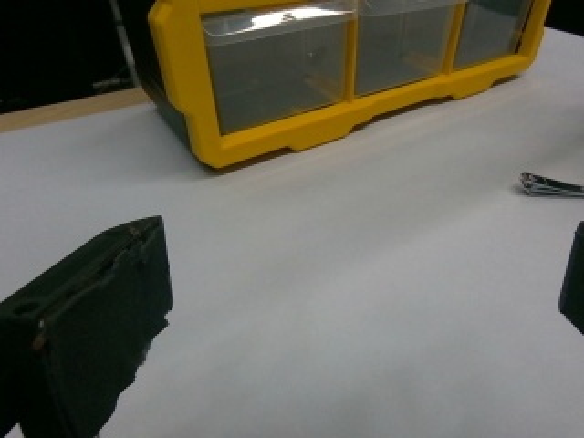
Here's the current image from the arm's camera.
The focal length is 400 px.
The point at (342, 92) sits 32.9 cm from the camera.
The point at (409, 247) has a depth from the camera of 23.6 cm.
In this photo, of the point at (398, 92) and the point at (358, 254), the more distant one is the point at (398, 92).
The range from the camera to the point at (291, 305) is 20.8 cm.
